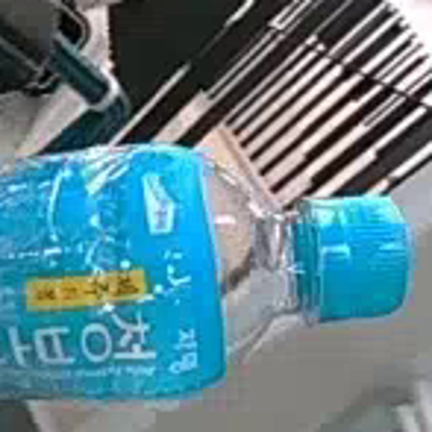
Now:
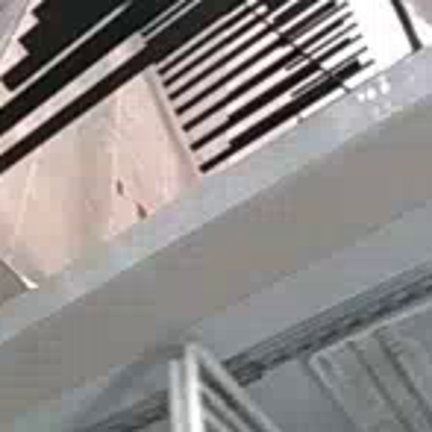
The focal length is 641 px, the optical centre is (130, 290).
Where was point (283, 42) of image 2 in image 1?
[350, 73]
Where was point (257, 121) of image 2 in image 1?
[335, 156]
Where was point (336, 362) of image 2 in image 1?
out of view
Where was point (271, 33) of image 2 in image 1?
[336, 67]
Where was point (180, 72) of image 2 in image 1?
[248, 120]
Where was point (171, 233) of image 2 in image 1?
hidden
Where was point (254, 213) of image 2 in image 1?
out of view
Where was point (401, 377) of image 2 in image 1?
out of view
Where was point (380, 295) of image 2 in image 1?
out of view
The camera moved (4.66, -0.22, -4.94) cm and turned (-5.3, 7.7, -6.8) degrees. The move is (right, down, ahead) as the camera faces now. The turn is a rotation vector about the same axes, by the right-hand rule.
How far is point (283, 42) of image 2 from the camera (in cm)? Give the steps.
Match in image 1: (350, 73)
Lens distortion: small
Corrected for the turn = (350, 73) rotated by (5.3, -7.7, 6.8) degrees = (290, 38)
Shift in x = 290 - 283 = 7 px, too small to triangulate
Depth ≈ 440.7 cm
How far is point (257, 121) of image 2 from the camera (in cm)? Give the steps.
Match in image 1: (335, 156)
Lens distortion: small
Corrected for the turn = (335, 156) rotated by (5.3, -7.7, 6.8) degrees = (264, 119)
Shift in x = 264 - 257 = 7 px, too small to triangulate
Depth ≈ 400.2 cm
